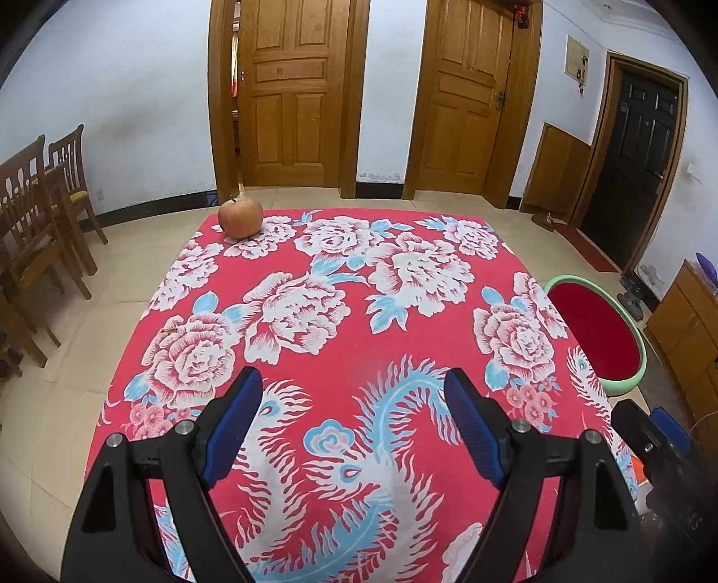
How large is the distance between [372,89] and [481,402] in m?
1.86

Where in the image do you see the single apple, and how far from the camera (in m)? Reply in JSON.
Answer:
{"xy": [240, 219], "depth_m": 0.364}

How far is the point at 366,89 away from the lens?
137.1 centimetres

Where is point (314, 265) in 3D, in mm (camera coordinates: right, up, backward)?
(-53, 41, -355)

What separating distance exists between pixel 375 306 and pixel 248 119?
2049 mm

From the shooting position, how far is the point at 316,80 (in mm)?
1451

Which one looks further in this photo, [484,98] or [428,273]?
[484,98]

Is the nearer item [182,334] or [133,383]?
[133,383]

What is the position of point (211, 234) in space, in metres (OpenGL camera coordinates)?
(-0.240, 0.104, -0.408)

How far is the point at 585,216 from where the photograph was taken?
2.04 meters

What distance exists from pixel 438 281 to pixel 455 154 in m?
2.11

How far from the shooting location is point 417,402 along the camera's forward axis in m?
0.22

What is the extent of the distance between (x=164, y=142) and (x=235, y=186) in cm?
67.0

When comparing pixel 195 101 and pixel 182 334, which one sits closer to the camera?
pixel 182 334

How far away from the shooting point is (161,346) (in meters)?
0.24

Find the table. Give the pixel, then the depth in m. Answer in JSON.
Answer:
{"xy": [359, 341], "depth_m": 0.267}

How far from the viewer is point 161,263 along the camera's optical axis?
4.048ft

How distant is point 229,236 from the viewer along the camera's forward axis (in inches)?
15.07

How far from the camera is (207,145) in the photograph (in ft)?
4.71
